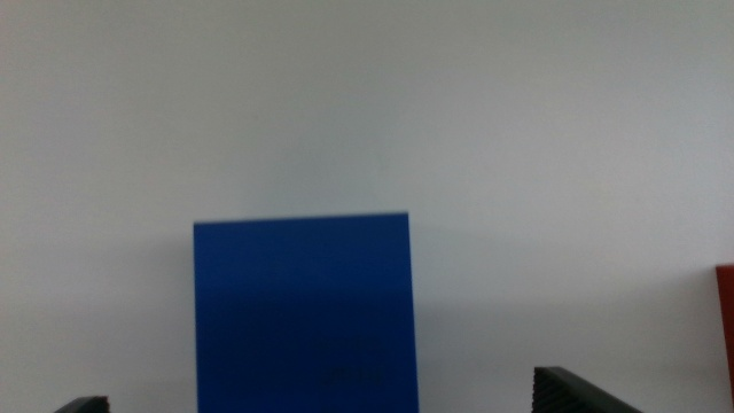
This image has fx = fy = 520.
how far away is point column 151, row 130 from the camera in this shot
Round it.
Looks like 17 centimetres.
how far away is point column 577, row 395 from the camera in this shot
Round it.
Looks like 10 centimetres.
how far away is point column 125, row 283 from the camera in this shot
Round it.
Looks like 17 centimetres.
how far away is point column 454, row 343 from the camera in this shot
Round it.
Looks like 16 centimetres.
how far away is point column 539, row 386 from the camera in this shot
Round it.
Looks like 12 centimetres.
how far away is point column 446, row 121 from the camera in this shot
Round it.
Looks like 16 centimetres.
